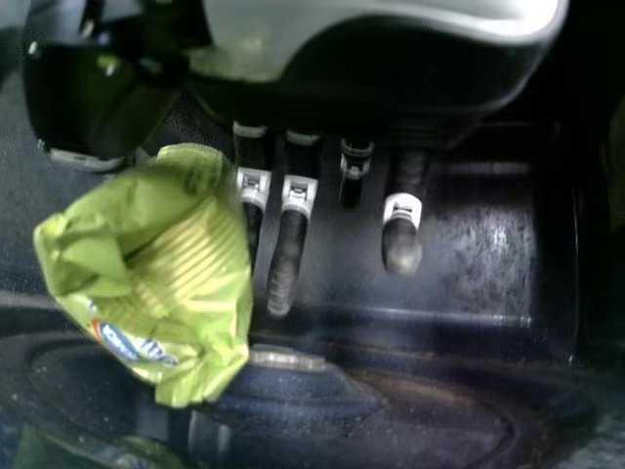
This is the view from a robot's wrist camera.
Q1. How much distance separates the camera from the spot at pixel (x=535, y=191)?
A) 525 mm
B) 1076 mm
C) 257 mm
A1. C

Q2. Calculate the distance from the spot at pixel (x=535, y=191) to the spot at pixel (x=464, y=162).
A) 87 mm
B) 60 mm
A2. B

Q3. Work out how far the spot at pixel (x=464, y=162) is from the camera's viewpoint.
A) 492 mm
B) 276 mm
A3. B

